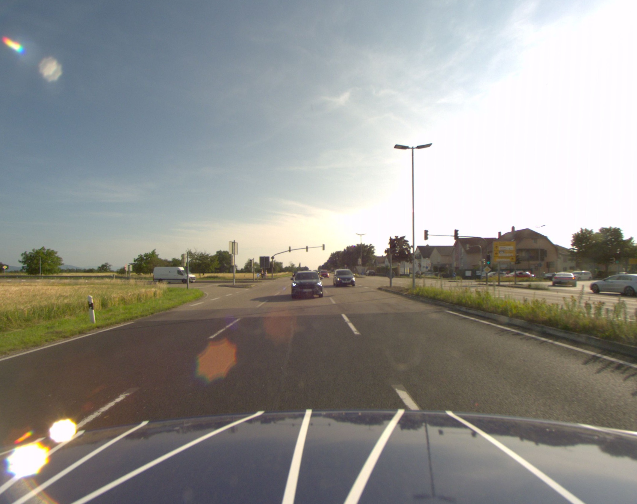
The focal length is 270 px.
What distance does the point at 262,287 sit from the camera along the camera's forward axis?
29.2m

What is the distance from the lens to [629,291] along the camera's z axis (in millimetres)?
17979

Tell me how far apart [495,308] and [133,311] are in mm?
14853

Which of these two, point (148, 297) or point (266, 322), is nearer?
point (266, 322)

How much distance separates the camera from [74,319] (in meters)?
10.7

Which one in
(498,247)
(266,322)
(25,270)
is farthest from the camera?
(25,270)

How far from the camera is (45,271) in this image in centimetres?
7265

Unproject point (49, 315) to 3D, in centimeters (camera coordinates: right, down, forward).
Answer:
(-1081, 256, 1040)

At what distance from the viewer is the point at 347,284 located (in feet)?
95.3

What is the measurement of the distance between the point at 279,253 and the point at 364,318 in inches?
1824

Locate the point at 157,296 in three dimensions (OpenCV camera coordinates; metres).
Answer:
(-10.86, 3.00, 17.73)

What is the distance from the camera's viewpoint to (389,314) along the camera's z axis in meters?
9.89

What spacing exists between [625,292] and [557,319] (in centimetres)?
1861

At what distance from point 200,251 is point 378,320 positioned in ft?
246

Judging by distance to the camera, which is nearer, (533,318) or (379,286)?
(533,318)

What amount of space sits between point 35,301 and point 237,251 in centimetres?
2097

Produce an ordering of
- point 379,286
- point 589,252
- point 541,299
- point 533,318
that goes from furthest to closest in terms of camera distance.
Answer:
point 589,252 → point 379,286 → point 541,299 → point 533,318

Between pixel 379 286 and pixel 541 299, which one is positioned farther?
pixel 379 286

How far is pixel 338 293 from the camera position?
18839 mm

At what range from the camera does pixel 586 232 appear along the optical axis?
6092cm

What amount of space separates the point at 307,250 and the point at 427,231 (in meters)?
28.0

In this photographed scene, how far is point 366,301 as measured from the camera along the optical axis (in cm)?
1366

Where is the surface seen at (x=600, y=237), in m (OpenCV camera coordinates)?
(58.69, -2.89, 59.57)
